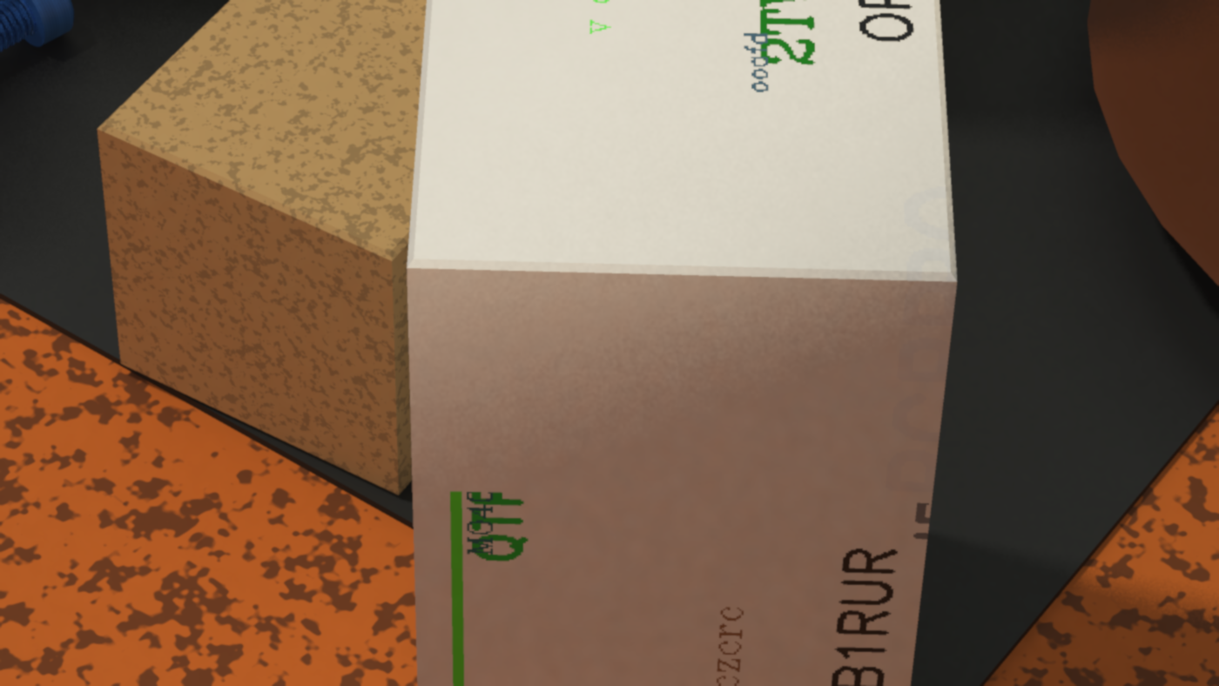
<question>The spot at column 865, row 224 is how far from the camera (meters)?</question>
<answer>Maybe 0.483 m.</answer>
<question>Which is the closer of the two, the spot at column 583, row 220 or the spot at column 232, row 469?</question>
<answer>the spot at column 583, row 220</answer>
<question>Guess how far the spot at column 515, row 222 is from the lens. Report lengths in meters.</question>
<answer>Approximately 0.482 m.</answer>
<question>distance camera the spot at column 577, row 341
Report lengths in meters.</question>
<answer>Looks like 0.486 m.</answer>
